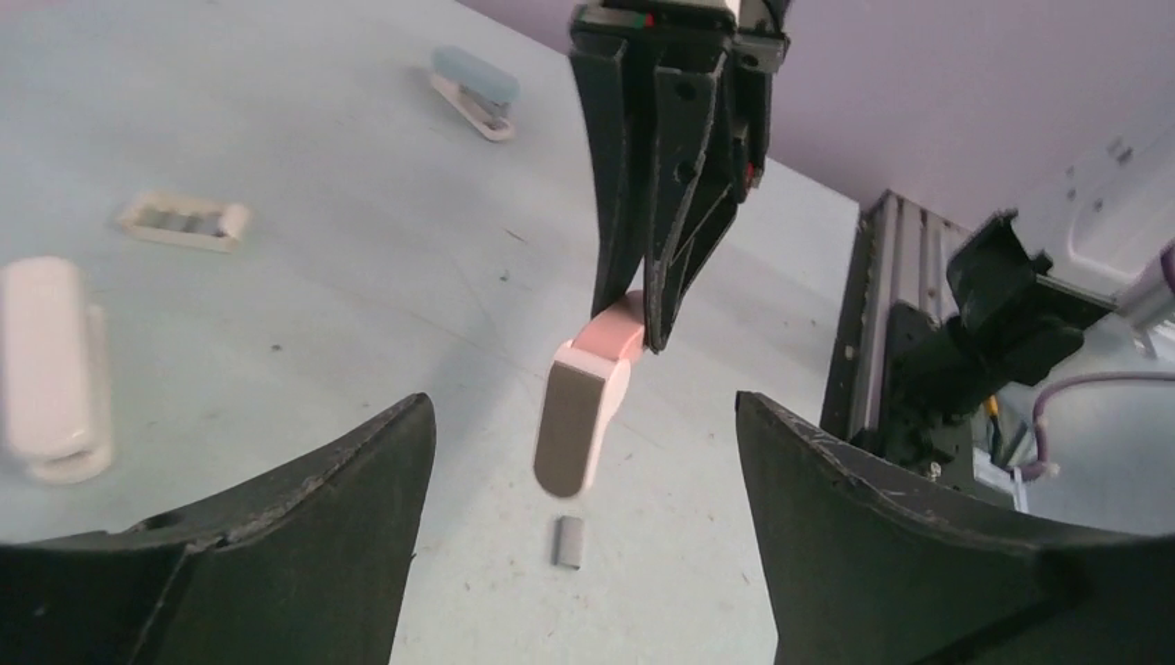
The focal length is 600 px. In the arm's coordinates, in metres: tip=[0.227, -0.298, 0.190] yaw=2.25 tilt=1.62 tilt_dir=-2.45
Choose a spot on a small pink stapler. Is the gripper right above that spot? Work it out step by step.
Small pink stapler: pixel (589, 374)
Where the gripper would land: (483, 628)
Error right in the image ≈ 0.017 m
Error up in the image ≈ 0.056 m
Image right, in the arm's axes = (cos(yaw), sin(yaw)) = (cos(2.25), sin(2.25)) = (-0.628, 0.778)
Image up, in the arm's axes = (-sin(yaw), cos(yaw)) = (-0.778, -0.628)
Move = error right × image right + error up × image up = 0.017 × (-0.628, 0.778) + 0.056 × (-0.778, -0.628) = (-0.054, -0.022) m
Goal = tip + move = (0.227, -0.298) + (-0.054, -0.022) = (0.173, -0.320) m
Length of the move = √((-0.054)² + (-0.022)²) = 0.058 m
Lined up (within 0.02 m)? 0.058 ≥ 0.02, so no
